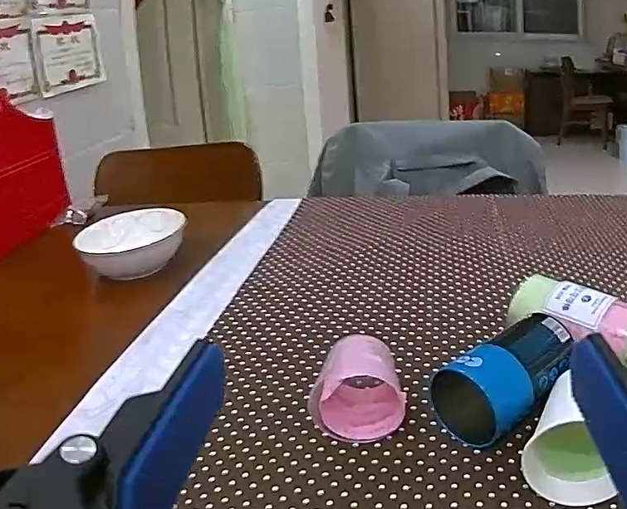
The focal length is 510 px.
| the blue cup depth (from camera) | 325 mm |
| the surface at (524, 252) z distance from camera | 636 mm |
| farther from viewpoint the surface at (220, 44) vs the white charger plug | can't see any white charger plug |
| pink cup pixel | (357, 391) |
